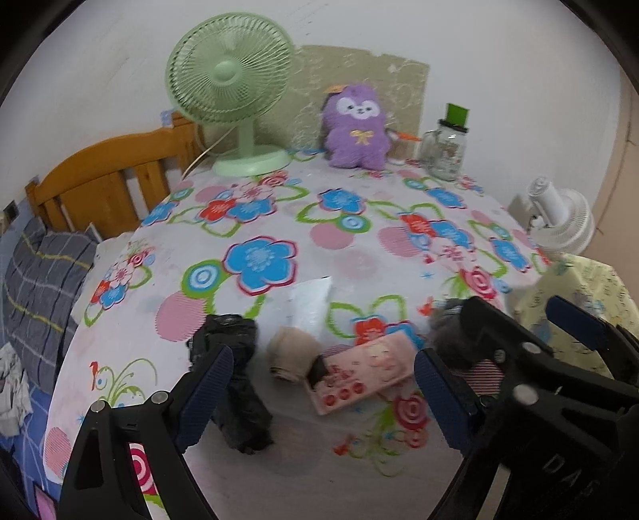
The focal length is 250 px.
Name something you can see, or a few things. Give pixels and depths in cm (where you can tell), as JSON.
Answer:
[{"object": "white packet", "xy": [309, 301], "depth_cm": 19.9}, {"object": "glass jar", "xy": [445, 150]}, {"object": "pink tissue pack", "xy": [359, 376], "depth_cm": 16.4}, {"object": "beige rolled cloth", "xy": [291, 353], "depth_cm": 16.9}, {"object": "wooden bedframe", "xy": [107, 176]}, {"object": "purple plush", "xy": [357, 126], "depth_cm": 41.9}]

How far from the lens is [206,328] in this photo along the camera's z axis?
16.4 centimetres

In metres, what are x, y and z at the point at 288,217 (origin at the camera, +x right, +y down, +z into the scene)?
(-0.044, -0.082, 0.319)

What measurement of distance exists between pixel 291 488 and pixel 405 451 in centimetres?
8.0

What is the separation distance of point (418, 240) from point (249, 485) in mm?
314

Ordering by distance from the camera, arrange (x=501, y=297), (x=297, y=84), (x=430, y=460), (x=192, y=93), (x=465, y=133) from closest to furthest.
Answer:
(x=430, y=460) → (x=501, y=297) → (x=192, y=93) → (x=465, y=133) → (x=297, y=84)

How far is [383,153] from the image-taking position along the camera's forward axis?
458 millimetres

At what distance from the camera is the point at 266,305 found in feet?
0.709

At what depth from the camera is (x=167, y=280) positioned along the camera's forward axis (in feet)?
0.752

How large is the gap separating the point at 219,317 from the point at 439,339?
0.573 ft

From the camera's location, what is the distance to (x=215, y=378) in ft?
0.296

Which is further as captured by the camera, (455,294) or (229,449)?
(455,294)

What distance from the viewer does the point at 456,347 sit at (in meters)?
0.163

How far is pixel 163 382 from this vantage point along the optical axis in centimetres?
15.4

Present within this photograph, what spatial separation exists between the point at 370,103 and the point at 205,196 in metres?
0.388

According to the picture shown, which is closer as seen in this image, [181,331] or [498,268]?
[181,331]

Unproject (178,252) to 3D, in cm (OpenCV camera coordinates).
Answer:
(-17.3, -3.2, 26.1)

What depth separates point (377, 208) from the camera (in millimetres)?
352
